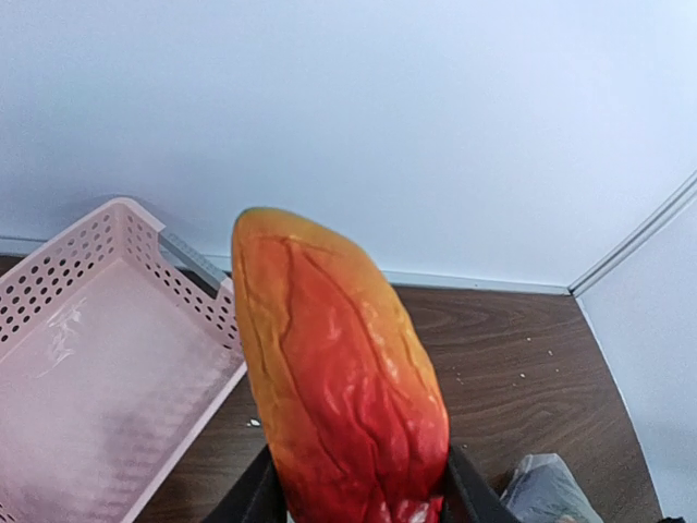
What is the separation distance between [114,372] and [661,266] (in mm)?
963

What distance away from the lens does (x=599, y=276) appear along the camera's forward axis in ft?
2.461

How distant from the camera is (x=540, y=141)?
0.399m

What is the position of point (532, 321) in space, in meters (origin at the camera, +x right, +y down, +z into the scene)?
(0.320, 0.090, 0.620)

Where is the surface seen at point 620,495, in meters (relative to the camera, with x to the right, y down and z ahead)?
(0.466, 0.395, 0.454)

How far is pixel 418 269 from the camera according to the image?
56.0 centimetres

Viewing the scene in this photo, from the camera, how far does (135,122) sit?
264mm

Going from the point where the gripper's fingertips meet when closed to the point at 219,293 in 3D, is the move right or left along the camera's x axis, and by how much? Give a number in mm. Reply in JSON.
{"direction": "left", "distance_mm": 124}

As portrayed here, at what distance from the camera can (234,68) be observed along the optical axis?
0.837 ft

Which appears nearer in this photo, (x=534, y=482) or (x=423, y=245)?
(x=534, y=482)

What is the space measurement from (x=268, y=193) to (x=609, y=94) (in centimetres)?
43.4

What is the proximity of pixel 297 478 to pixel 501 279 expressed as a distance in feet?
2.129

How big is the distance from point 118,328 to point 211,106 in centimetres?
23.0

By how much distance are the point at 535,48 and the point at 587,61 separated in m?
0.081

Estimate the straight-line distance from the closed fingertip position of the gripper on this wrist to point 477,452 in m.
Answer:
0.385

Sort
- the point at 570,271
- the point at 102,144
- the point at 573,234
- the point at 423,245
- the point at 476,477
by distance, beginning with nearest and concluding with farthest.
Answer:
the point at 476,477 → the point at 102,144 → the point at 423,245 → the point at 573,234 → the point at 570,271

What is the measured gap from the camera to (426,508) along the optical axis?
7.4cm

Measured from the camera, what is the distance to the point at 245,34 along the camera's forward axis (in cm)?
23.4

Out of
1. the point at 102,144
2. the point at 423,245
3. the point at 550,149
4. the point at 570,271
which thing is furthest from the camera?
the point at 570,271

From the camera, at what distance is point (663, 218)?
0.606 m

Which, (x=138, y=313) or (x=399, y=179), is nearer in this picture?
(x=138, y=313)

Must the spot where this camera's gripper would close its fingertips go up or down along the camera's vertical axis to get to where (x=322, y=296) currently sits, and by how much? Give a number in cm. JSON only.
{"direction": "up", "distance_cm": 4.7}

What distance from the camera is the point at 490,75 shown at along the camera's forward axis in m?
0.312

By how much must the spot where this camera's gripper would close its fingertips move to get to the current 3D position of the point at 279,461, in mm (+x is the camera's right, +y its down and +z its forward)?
(-19, -10, -18)

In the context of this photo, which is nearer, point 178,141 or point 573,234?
point 178,141

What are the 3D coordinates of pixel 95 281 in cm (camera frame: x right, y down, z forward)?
(-27.8, 0.9, 32.0)

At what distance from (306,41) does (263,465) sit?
291mm
